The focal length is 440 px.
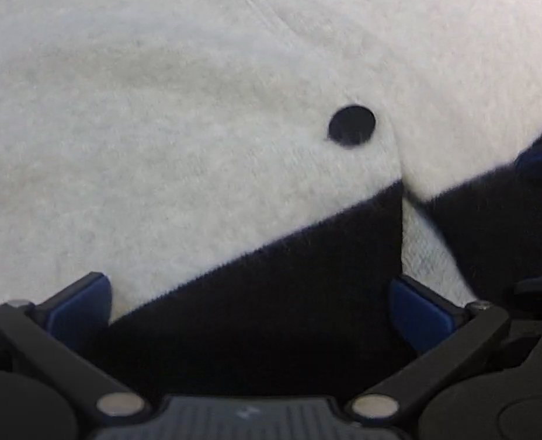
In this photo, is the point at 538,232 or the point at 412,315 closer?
the point at 412,315

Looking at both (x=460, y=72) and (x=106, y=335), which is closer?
(x=106, y=335)

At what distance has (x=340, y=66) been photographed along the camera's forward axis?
0.169 meters

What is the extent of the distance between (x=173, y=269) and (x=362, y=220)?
6.6 cm

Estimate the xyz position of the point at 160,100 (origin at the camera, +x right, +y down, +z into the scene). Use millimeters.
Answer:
(-43, -46, 160)

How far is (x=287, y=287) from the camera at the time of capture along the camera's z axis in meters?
0.138

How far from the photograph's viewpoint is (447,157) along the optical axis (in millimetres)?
162

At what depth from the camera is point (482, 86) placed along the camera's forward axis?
178 mm

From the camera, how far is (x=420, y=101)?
0.170 m

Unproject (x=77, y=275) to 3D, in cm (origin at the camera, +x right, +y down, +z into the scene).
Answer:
(-6.6, 2.0, 13.7)

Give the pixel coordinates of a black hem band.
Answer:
(273, 296)

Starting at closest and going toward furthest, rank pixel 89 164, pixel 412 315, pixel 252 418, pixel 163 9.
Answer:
pixel 252 418 < pixel 412 315 < pixel 89 164 < pixel 163 9

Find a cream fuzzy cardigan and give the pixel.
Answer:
(103, 79)

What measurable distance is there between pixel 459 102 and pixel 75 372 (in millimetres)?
176

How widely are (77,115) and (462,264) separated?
6.42 inches

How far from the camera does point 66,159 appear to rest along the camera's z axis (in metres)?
0.151

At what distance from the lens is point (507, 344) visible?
86 millimetres

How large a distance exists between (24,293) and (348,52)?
162 mm

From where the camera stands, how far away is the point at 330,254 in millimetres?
142
